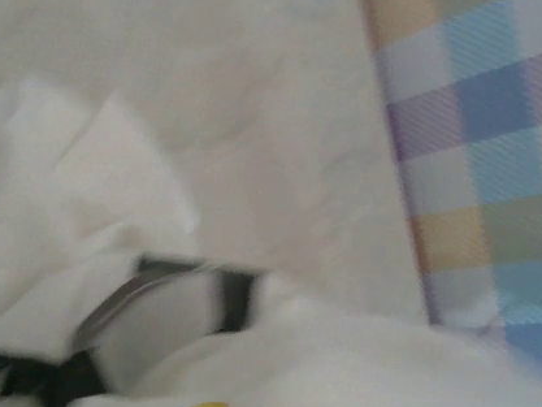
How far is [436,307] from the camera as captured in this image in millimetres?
789

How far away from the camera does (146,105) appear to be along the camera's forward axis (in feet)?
1.173

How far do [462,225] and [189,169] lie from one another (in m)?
0.509

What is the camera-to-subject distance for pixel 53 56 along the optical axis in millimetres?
303

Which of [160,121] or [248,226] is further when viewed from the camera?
[248,226]

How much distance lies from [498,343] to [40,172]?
0.712m

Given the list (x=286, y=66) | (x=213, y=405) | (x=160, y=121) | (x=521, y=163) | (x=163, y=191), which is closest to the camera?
(x=213, y=405)

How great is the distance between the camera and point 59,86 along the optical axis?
30.1 cm

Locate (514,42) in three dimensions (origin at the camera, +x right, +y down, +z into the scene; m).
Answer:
(0.315, -0.209, 0.705)

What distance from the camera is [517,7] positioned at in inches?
27.51

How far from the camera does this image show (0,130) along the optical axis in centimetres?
20.6

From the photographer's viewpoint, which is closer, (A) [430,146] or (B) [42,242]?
(B) [42,242]

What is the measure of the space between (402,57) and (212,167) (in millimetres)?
487

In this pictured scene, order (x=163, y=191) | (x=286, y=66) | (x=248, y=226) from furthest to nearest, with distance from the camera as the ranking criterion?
(x=286, y=66) → (x=248, y=226) → (x=163, y=191)

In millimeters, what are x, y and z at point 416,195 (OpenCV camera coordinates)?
(218, -11, 791)

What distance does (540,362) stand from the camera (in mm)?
718

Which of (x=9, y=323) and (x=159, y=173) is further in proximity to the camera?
(x=159, y=173)

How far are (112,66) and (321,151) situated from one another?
0.271 meters

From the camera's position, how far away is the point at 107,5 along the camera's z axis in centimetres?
34.6

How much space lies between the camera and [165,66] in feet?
1.254

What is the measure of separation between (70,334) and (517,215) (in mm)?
658

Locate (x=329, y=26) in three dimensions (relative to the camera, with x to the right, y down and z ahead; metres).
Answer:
(0.068, -0.210, 0.629)

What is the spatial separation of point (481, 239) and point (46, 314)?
662mm
